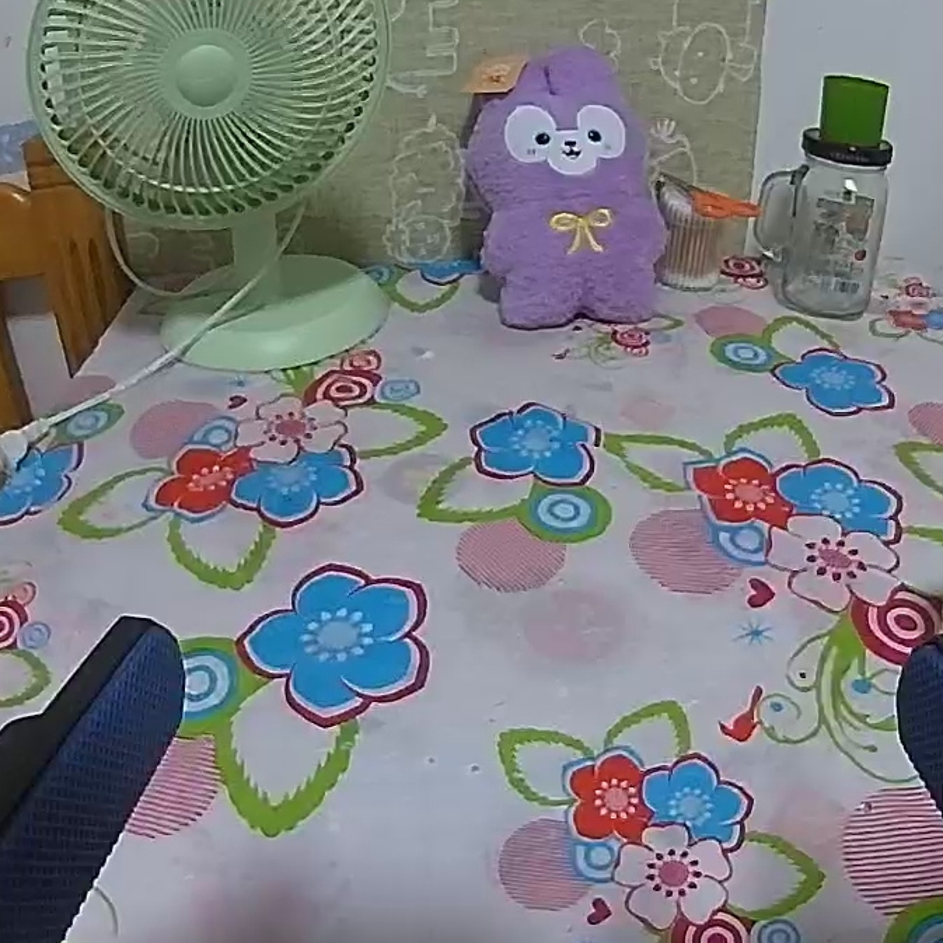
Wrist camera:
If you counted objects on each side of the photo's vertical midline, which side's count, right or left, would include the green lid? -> right
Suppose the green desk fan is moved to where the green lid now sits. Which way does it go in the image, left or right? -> right
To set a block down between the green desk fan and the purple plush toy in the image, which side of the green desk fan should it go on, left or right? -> right
